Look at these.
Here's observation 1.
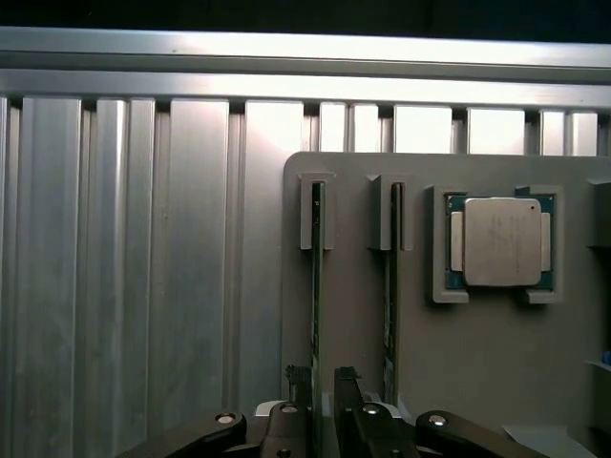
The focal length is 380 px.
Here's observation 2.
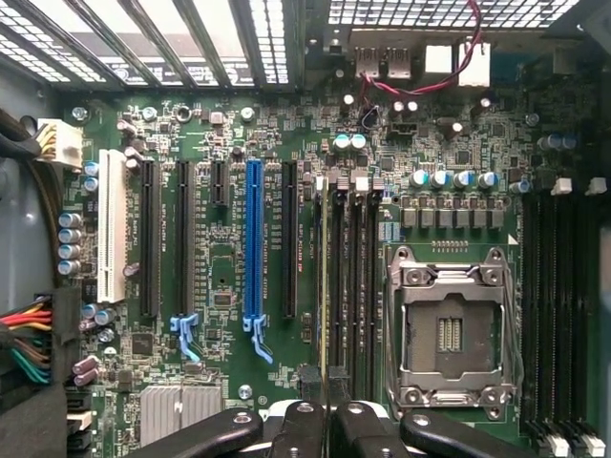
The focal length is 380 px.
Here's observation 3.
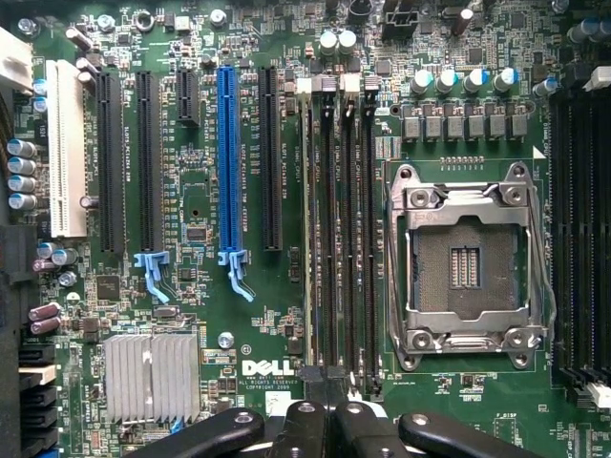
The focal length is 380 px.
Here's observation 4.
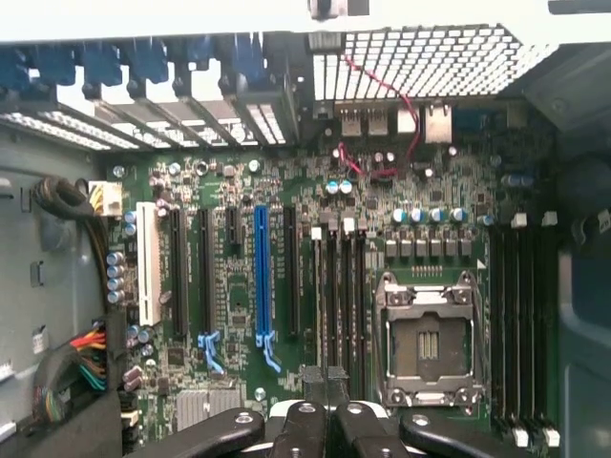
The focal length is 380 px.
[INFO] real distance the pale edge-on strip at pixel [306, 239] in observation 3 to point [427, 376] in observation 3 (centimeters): 9.4
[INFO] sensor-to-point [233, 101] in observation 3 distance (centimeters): 18.6
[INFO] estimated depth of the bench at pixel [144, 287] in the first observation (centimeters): 20.1
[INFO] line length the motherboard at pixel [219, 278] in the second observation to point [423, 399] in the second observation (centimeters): 14.0
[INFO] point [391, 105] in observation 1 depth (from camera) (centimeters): 20.3
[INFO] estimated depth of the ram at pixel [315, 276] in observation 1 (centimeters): 18.0
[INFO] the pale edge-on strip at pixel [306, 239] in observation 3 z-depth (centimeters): 19.0
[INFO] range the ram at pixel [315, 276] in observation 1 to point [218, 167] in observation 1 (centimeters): 8.0
